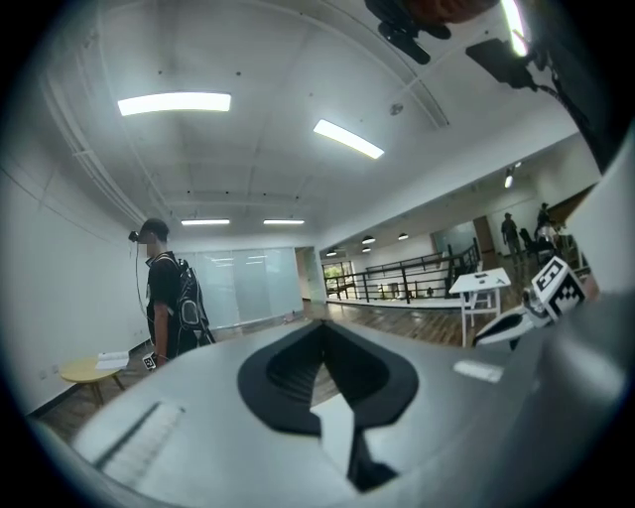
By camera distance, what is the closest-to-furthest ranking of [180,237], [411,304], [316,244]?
1. [411,304]
2. [180,237]
3. [316,244]

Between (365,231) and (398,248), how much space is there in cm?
146.8

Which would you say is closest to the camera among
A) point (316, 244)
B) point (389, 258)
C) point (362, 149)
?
point (362, 149)

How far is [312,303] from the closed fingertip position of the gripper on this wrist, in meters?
5.698

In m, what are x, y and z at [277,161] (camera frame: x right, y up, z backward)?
(-0.830, 1.836, -2.749)

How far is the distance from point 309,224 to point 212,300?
12.992 feet

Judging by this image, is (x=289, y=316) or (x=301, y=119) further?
(x=289, y=316)

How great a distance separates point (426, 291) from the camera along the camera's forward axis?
2.908 metres

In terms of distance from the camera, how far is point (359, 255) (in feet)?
16.999

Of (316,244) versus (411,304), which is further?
(316,244)

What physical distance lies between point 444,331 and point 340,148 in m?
3.602

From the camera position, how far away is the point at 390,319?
2.511 m

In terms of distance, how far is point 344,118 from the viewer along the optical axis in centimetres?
198.2

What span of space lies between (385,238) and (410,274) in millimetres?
1685

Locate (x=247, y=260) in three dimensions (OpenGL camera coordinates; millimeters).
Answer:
(-2066, -277, -4164)

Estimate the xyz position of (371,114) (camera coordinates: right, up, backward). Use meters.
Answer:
(0.884, 2.261, -1.901)

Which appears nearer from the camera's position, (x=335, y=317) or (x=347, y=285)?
(x=335, y=317)

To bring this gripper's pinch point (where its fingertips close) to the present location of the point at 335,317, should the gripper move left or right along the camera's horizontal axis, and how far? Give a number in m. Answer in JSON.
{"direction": "right", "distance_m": 0.411}

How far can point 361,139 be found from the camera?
160.3 centimetres

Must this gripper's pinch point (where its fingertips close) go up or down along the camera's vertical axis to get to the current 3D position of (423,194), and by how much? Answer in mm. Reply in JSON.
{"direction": "up", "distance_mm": 1126}

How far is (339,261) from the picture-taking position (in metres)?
5.089

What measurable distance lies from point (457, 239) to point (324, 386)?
4.721 meters

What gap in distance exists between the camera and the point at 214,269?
143.85 inches

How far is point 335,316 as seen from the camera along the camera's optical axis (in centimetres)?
344.3

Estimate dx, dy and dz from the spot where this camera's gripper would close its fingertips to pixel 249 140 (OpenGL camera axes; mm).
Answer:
(-1167, 1930, -1970)

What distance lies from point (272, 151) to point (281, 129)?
50.7 cm

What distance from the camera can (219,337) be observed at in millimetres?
2655
